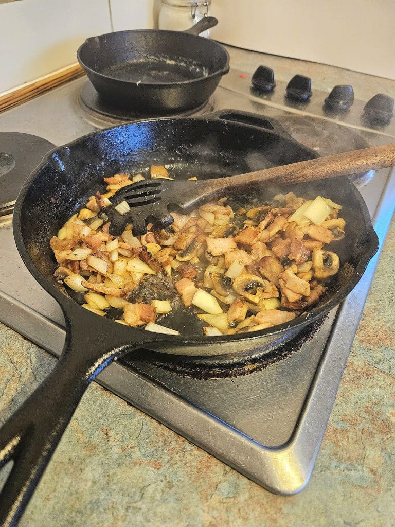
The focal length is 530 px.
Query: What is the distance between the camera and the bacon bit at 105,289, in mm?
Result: 476 mm
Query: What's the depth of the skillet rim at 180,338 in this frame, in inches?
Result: 14.1 in
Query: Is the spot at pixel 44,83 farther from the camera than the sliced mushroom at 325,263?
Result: Yes
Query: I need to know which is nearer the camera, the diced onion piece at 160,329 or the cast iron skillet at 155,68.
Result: The diced onion piece
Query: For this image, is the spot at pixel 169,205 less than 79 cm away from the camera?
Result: Yes
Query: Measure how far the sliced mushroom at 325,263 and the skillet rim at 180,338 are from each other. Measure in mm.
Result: 188 mm
